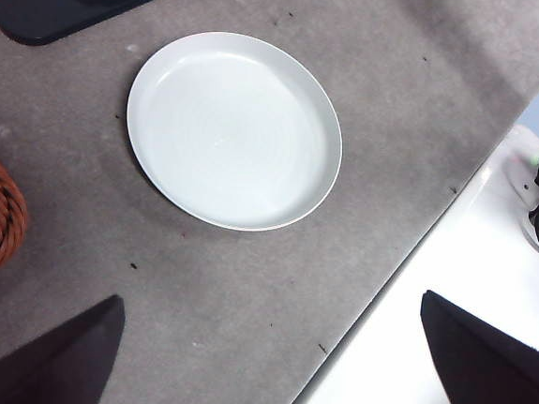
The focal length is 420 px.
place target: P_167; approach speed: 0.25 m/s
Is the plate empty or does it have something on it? It is empty.
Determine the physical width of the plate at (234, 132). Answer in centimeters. ~18.8 cm
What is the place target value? P_167
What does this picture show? A round white plate lies on a grey surface, with part of a woven reddish-brown item at the left, a dark object at the top left, a white area at the right and dark gripper fingers at the bottom.
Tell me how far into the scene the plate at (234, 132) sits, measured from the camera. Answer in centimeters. ~37.1 cm
